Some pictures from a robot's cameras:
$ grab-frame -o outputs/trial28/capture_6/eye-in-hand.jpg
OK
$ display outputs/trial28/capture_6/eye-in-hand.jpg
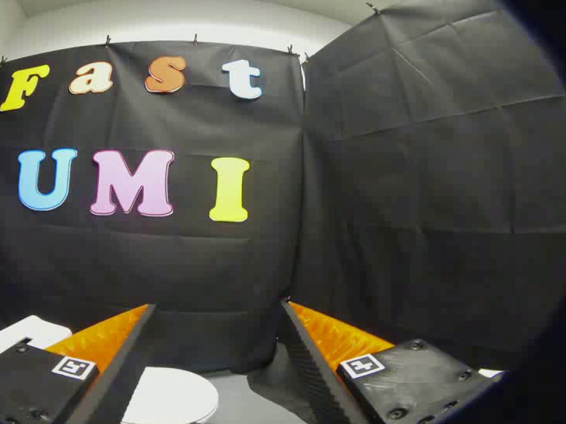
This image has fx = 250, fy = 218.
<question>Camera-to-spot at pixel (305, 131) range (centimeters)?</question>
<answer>118.2 cm</answer>
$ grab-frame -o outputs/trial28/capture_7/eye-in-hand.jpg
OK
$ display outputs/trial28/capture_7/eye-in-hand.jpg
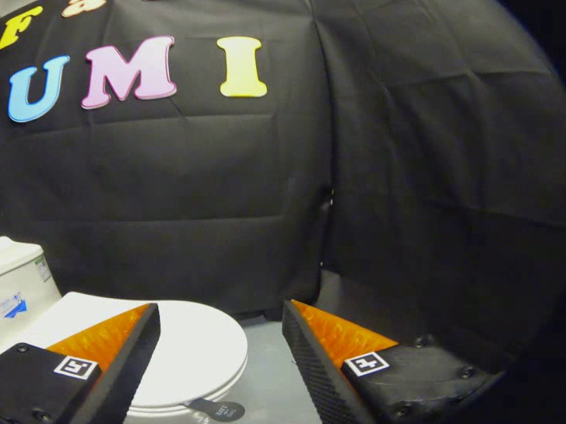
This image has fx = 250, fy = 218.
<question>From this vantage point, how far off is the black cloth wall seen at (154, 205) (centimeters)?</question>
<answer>83.0 cm</answer>
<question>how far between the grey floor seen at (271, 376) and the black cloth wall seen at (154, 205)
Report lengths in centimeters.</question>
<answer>96.7 cm</answer>
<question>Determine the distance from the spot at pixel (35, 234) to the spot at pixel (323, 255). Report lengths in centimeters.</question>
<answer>134.0 cm</answer>
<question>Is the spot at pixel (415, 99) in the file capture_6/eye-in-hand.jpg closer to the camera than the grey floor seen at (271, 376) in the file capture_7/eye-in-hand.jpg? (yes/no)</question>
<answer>yes</answer>
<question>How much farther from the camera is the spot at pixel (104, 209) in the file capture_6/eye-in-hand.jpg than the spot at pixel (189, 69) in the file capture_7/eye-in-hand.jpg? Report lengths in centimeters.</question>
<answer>11.9 cm</answer>
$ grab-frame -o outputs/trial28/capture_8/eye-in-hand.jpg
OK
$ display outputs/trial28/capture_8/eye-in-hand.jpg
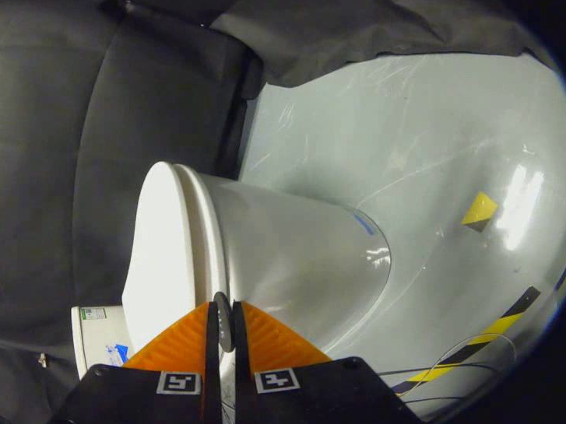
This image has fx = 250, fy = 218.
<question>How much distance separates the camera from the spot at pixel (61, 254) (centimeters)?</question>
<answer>66.1 cm</answer>
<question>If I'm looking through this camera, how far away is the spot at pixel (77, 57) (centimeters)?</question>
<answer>42.5 cm</answer>
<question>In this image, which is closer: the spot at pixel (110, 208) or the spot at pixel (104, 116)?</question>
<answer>the spot at pixel (104, 116)</answer>
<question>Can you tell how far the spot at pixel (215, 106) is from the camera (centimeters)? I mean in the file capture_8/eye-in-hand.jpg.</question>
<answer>91.0 cm</answer>
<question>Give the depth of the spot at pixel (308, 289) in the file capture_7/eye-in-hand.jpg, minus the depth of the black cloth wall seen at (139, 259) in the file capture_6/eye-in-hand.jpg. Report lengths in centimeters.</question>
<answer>26.6 cm</answer>
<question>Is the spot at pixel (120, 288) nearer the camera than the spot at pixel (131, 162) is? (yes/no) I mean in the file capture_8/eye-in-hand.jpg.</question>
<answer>no</answer>
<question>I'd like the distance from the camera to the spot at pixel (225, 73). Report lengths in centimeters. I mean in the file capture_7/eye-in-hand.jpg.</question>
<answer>78.8 cm</answer>
